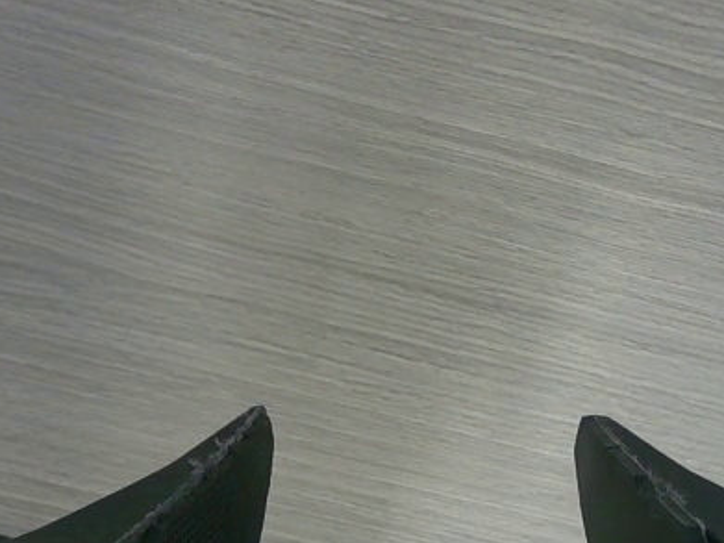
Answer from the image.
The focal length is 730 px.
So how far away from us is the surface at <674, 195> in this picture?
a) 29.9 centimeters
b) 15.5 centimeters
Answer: a) 29.9 centimeters
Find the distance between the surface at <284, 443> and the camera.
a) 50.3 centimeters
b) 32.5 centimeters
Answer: b) 32.5 centimeters
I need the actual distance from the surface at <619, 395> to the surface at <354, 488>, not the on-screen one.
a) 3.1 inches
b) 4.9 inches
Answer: b) 4.9 inches
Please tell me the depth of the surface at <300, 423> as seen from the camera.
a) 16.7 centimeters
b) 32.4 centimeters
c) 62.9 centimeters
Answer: b) 32.4 centimeters
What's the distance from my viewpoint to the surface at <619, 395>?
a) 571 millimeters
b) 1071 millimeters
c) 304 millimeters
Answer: c) 304 millimeters
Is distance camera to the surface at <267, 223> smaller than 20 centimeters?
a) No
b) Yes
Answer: a) No
